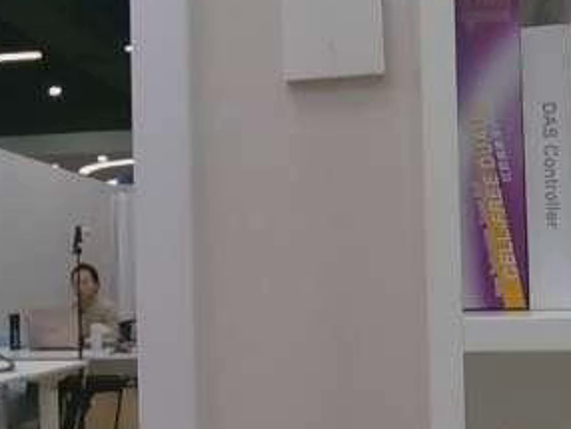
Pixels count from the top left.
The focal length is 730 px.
Say which is nearer to the lens: the surface at [120, 84] or the surface at [396, 182]. the surface at [396, 182]
Say which is nearer to the lens: the surface at [46, 142] or the surface at [24, 328]. the surface at [24, 328]
Say which is nearer to the lens: the surface at [56, 104] or the surface at [172, 246]. the surface at [172, 246]
Distance, the surface at [120, 84] to the surface at [172, 246]? around 538 centimetres
So how far away from us is the surface at [80, 10] in this picture? around 597 centimetres
Calculate the distance from the surface at [56, 104] to the surface at [80, 10]. around 80 centimetres
